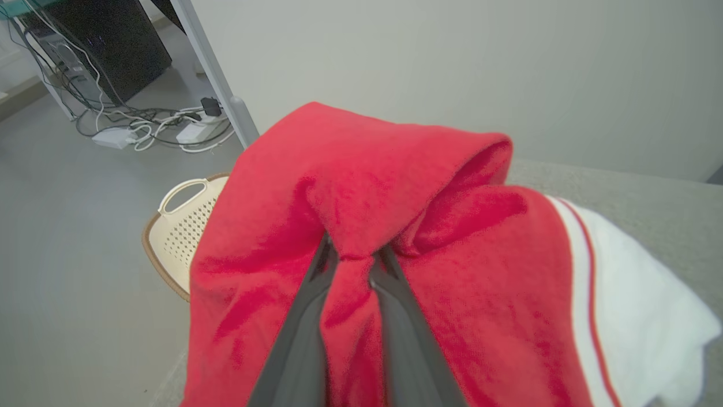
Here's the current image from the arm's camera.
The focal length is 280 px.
(1) Determine whether the spot at (152, 130) is positioned at a distance of less than 3 m from the camera.
Solution: yep
(2) Which one is more distant from the lens: the spot at (664, 83) or the spot at (575, 121)?
Solution: the spot at (575, 121)
(3) What's the distance to the spot at (300, 55) from the camera position?
Solution: about 0.556 m
(4) Checking: how far is the spot at (211, 111) from my camera right now?
Solution: about 1.051 m
(5) From this vantage point, how far off is the spot at (304, 14)?
Solution: about 0.496 m
(6) How far is the spot at (569, 167) from me, looking through this camera?
Solution: about 0.533 m
